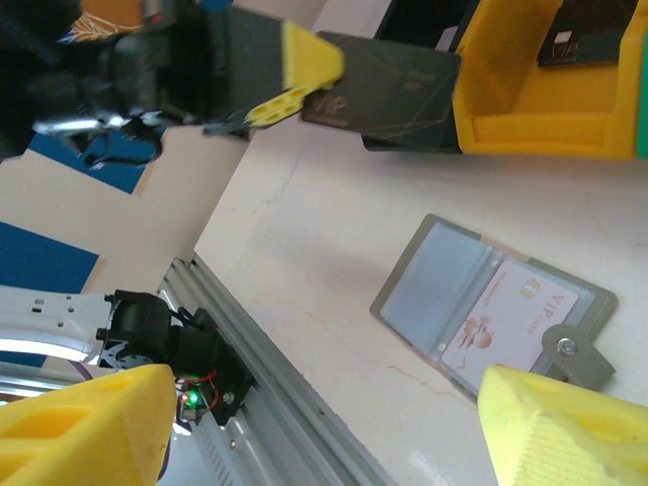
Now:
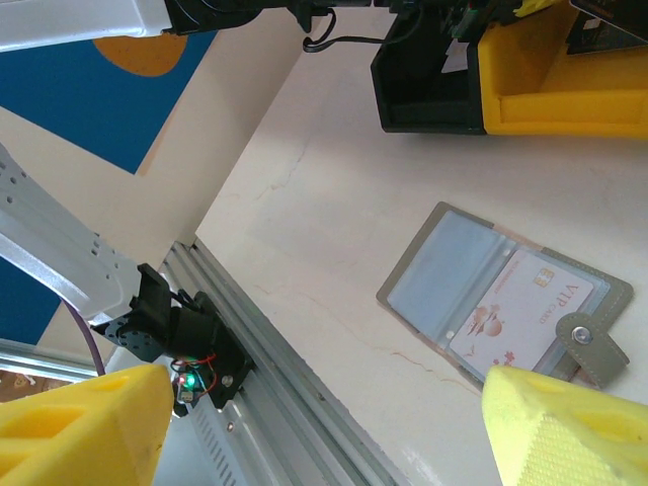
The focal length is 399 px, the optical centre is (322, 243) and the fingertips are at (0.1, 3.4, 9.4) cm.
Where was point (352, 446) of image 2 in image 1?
[352, 459]
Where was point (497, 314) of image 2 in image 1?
[487, 326]
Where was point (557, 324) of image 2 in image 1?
[543, 336]
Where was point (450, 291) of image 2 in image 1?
[440, 303]
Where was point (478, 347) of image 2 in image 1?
[469, 360]
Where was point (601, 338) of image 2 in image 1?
[587, 349]
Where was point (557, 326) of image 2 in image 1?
[543, 338]
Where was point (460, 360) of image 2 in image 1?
[452, 373]
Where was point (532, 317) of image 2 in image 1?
[520, 328]
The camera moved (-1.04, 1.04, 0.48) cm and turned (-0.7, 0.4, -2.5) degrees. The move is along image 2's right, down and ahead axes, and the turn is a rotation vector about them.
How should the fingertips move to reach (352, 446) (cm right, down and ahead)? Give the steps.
Match in image 1: (352, 459)
Lens distortion: small, but the shift is too small to rely on once the turn is undone
Depth ≈ 31.8 cm
Right of the camera ≈ 2.5 cm
Down from the camera ≈ 16.3 cm
From the fingertips = (right, down, depth) - fingertips = (2.5, 16.3, 31.8) - (0.1, 3.4, 9.4) = (2.4, 12.9, 22.4) cm
Between the fingers? no
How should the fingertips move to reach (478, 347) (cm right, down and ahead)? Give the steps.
Match in image 1: (469, 360)
Lens distortion: small
Without the rotation = (469, 360) rotated by (0.7, -0.4, 2.5) degrees = (460, 361)
Shift in x = 460 - 478 = -18 px
Pixels from centre = 460 - 322 = 138 px
Depth = (focal length × move right - pixels from centre × move ahead) / shift = (399 × (-1.04) - 138 × 0.48) / (-18) = (-414.96 - 66.24) / (-18) = -481.2 / (-18) = 26.7 cm
Right of the camera ≈ 10.5 cm
Down from the camera ≈ 7.1 cm
From the fingertips = (right, down, depth) - fingertips = (10.5, 7.1, 26.7) - (0.1, 3.4, 9.4) = (10.4, 3.7, 17.3) cm
Between the fingers? no
